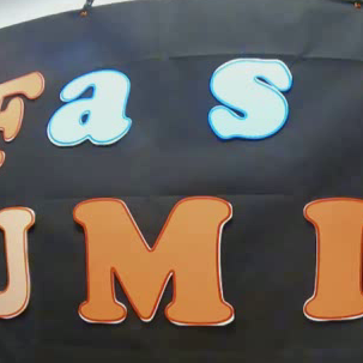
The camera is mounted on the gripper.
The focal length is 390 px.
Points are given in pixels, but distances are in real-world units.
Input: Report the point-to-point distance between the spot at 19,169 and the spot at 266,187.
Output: 57.0 cm.
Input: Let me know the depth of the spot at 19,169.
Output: 85.4 cm.
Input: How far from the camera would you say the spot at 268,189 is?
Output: 78.3 cm.
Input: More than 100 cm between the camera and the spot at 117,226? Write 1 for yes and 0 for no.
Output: 0
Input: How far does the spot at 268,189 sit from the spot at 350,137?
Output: 23.5 cm.
